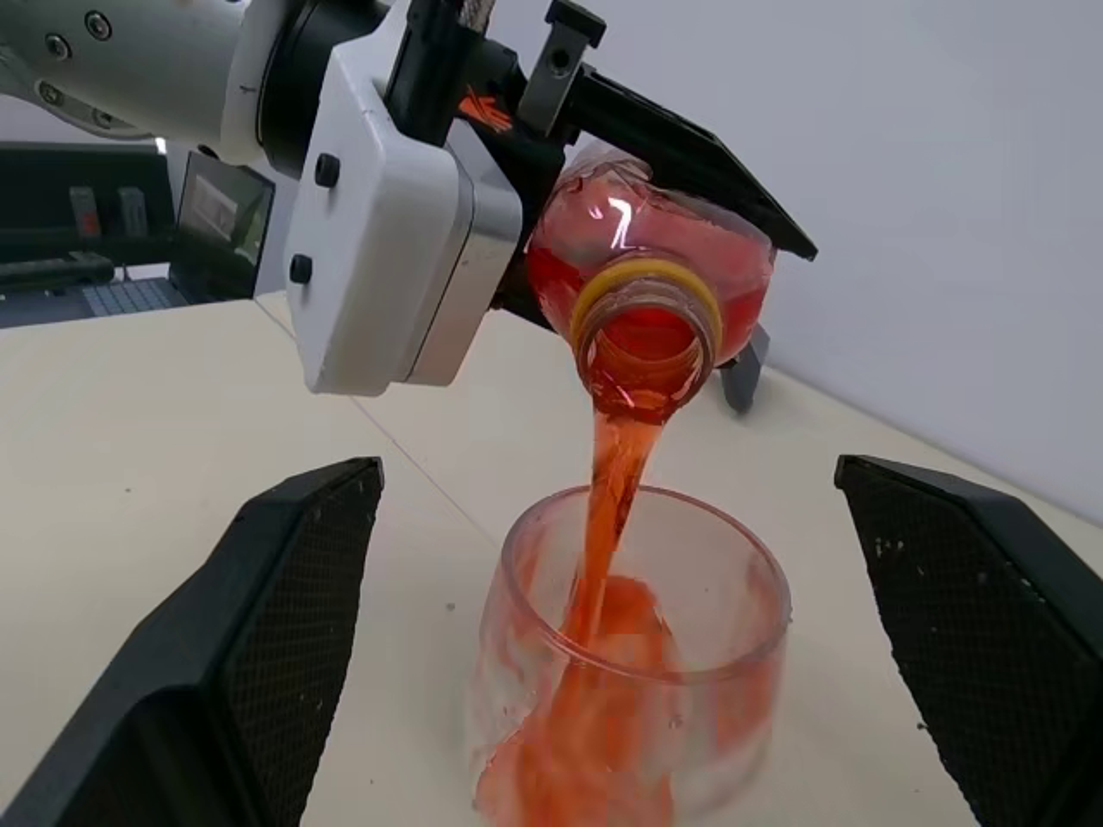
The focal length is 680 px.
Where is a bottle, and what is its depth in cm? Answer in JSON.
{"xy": [648, 276], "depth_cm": 14.1}
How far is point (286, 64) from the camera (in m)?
0.159
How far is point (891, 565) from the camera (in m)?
0.087
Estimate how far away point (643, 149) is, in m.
0.157
